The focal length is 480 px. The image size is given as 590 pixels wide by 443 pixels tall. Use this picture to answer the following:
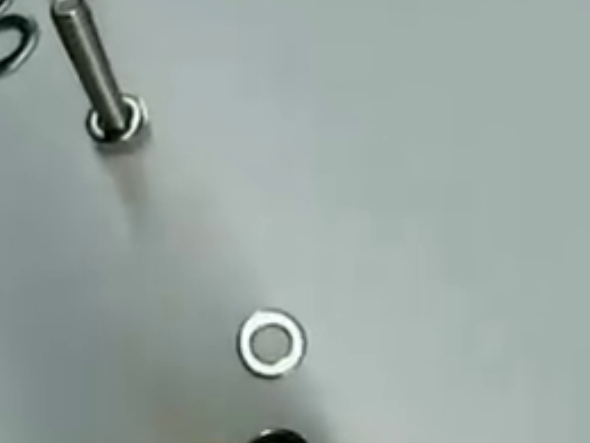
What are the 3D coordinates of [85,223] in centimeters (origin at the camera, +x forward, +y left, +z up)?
(14.5, 6.8, 0.0)

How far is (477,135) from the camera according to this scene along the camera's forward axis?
0.564 ft

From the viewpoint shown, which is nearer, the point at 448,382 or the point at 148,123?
the point at 448,382

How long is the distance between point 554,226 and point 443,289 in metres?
0.06

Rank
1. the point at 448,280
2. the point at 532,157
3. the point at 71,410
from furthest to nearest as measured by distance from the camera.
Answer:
the point at 532,157, the point at 448,280, the point at 71,410

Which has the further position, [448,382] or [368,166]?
[368,166]

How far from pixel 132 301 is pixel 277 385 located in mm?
50

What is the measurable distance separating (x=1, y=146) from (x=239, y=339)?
0.371 feet

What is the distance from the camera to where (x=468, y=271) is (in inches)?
5.98

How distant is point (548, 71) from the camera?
7.49 inches

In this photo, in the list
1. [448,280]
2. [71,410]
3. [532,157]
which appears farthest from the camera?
[532,157]

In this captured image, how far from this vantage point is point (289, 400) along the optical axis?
13.2cm

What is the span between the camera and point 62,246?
5.59 inches

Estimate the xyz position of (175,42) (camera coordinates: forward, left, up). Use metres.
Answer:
(0.175, 0.045, 0.071)

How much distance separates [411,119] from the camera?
0.561 feet

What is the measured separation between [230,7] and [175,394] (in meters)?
0.15

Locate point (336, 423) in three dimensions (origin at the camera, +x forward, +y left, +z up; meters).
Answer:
(0.131, -0.013, -0.058)

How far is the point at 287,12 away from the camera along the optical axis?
0.608ft

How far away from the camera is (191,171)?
15.5 centimetres

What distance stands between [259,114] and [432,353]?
0.10m

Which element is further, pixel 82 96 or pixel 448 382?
pixel 82 96

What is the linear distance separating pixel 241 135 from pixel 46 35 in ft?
0.33

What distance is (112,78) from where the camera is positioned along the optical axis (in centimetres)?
12.8
